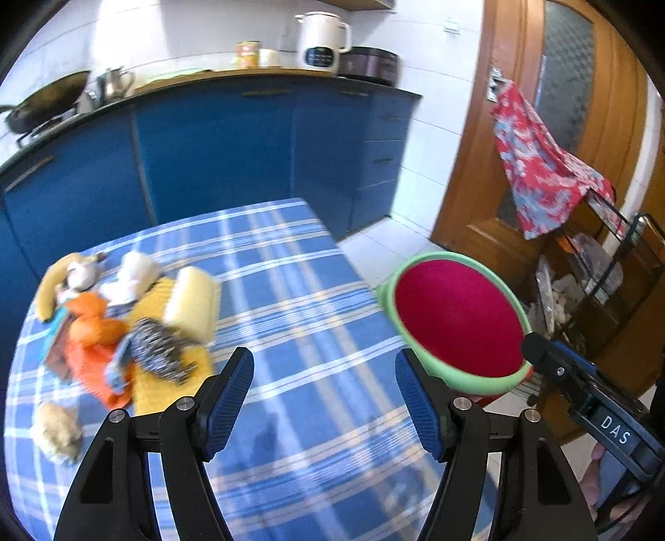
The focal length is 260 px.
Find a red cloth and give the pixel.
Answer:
(540, 166)

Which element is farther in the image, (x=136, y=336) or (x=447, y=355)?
(x=447, y=355)

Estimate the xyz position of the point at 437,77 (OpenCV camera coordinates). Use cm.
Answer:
(54.1, -101.3, 86.3)

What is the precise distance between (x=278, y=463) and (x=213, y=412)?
13.2cm

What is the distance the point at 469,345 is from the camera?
17.33 inches

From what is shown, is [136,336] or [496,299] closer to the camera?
[136,336]

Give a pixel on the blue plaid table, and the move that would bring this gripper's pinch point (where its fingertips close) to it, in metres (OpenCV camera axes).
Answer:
[299, 316], offset (-0.028, 0.000, 0.134)

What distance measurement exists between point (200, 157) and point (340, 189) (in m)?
0.633

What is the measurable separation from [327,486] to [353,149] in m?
1.075

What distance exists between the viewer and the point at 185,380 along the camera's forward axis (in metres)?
0.177

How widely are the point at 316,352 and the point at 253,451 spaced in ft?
0.358

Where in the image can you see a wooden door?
(513, 41)

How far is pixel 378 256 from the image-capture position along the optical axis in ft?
4.104

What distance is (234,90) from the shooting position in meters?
0.489

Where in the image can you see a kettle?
[322,42]

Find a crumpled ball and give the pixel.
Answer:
(58, 432)

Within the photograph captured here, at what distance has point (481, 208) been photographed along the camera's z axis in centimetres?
107.0

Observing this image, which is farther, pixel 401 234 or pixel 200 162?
pixel 401 234

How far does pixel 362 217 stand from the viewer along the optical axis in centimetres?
130.5

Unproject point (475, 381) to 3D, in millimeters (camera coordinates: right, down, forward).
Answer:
(158, 104, 225)

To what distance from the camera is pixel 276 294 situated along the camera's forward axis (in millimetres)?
284

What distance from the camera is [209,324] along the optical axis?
235mm
